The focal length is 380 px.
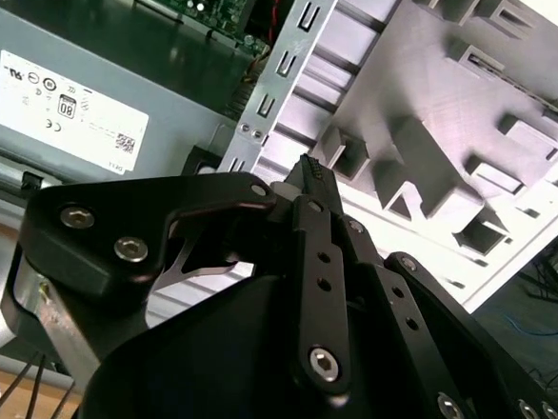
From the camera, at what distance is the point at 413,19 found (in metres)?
0.302

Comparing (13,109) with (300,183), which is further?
(13,109)

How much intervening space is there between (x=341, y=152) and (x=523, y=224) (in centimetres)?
22.6

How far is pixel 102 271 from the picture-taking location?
70 millimetres

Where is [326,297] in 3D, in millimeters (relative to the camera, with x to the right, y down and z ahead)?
(10, 19, 82)

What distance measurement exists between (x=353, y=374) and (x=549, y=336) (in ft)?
7.049

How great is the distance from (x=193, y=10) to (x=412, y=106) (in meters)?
0.206

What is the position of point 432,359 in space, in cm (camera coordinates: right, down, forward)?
(3.2, 3.1, 7.8)

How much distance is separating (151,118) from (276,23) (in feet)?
0.272

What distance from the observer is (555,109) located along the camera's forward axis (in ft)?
1.015

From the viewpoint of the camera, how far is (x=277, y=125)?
14.34 inches

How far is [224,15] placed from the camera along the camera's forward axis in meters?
0.301

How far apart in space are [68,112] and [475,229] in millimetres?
386

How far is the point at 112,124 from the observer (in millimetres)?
206

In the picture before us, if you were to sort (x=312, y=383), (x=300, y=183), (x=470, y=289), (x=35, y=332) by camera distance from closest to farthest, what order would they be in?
(x=312, y=383) → (x=35, y=332) → (x=300, y=183) → (x=470, y=289)

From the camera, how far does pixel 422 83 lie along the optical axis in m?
0.329

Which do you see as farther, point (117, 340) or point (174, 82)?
point (174, 82)

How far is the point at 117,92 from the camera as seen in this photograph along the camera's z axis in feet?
0.644

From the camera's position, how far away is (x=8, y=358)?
87.8 cm

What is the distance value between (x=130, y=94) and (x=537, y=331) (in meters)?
2.079

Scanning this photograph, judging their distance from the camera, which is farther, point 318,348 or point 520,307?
point 520,307

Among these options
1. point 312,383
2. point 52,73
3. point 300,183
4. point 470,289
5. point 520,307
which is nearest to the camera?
point 312,383

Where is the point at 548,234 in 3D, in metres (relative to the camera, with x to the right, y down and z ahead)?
(0.302, 0.028, 0.414)
